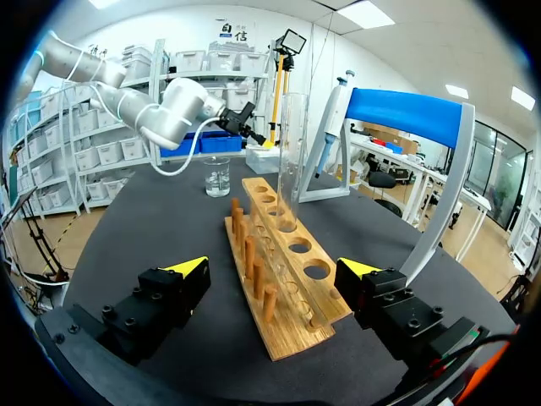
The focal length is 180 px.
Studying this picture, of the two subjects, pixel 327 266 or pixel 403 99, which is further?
pixel 403 99

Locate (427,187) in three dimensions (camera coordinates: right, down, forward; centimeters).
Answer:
(357.7, -24.2, 301.5)

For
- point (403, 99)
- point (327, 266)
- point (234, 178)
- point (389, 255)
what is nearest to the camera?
point (327, 266)

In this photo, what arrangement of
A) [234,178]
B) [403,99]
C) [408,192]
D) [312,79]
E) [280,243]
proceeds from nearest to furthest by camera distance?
[280,243], [403,99], [234,178], [312,79], [408,192]

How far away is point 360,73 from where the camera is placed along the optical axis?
2.411m

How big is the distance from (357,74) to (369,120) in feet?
10.786

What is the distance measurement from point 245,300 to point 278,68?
186.7 centimetres

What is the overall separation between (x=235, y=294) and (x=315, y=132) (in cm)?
280.5

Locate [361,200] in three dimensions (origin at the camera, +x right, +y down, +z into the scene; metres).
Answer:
(0.232, 0.008, 0.435)

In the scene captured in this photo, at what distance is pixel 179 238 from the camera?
0.862 feet

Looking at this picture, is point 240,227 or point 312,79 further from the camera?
point 312,79

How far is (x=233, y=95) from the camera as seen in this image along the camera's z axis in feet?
4.817

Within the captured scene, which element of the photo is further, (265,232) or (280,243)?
(265,232)

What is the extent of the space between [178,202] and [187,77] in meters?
1.651

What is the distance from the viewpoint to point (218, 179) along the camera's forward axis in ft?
1.262

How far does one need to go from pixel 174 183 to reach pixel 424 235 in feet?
1.859

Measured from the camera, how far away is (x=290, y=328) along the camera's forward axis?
140 millimetres

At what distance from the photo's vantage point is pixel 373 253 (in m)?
0.259

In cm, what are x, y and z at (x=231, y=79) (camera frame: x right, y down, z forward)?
(-49.1, -134.6, 167.7)

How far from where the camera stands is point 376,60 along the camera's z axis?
2.374 m

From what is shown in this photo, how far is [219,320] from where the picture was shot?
15.3 cm

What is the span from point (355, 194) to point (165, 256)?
47.0 cm

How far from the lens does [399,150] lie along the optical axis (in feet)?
5.514
